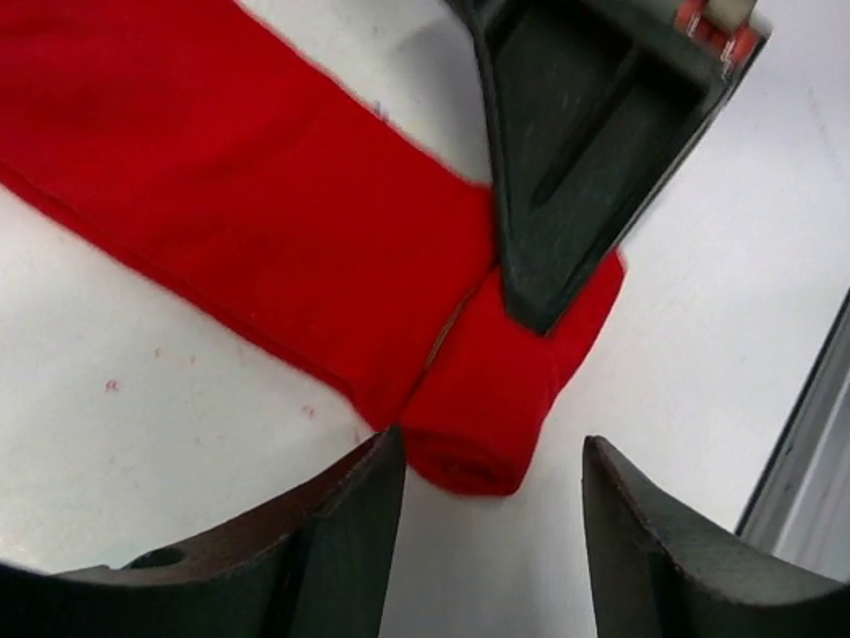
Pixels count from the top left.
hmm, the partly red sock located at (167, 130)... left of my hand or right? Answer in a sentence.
With respect to the fingers, the partly red sock located at (167, 130) is located on the left.
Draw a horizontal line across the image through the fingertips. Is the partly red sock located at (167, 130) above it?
Yep.
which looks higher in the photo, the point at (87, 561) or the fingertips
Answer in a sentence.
The fingertips are higher in the photo.
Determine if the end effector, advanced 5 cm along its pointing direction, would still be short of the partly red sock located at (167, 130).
Yep.
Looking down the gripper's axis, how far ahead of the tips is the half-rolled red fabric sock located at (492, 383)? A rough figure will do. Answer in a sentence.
To be level with the half-rolled red fabric sock located at (492, 383), the gripper must still advance 2 cm.
